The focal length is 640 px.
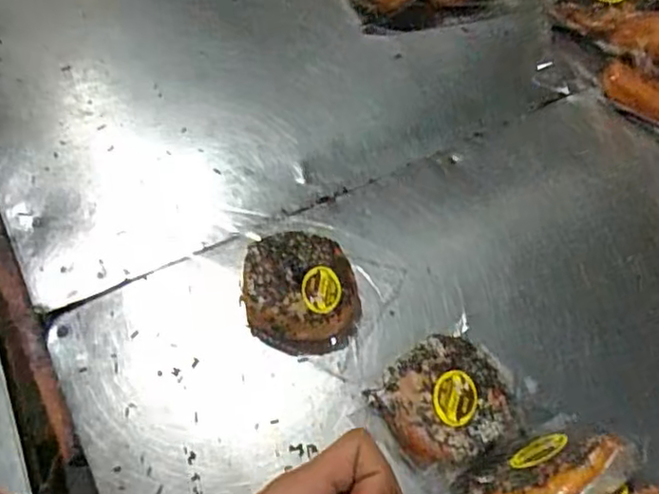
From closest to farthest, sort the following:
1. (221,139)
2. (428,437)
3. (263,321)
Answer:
(428,437) < (263,321) < (221,139)

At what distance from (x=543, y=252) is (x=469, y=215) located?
8.0 cm

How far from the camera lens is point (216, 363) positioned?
1.667ft

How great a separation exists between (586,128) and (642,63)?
88 mm

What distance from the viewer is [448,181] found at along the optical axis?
2.078ft

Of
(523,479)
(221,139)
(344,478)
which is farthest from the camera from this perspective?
(221,139)

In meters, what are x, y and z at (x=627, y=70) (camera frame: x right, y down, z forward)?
(0.314, -0.186, 0.679)

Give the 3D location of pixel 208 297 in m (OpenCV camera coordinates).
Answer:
(-0.102, 0.043, 0.541)

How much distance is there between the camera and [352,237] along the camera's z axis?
1.848ft

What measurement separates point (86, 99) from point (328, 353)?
37.9cm

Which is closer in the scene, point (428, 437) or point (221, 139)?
point (428, 437)

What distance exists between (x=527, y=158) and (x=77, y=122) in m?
0.46

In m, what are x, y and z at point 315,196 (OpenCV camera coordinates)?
(-0.013, -0.048, 0.611)

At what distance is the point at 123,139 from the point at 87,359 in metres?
0.23

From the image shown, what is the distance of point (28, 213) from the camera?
59.4 cm

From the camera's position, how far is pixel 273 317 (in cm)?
49.9

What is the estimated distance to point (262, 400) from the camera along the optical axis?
1.612ft

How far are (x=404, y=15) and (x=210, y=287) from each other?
0.40m

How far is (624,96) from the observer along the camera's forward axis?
2.230ft

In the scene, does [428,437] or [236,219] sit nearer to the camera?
[428,437]

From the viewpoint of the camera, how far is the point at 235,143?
631 mm

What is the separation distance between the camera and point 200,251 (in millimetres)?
567
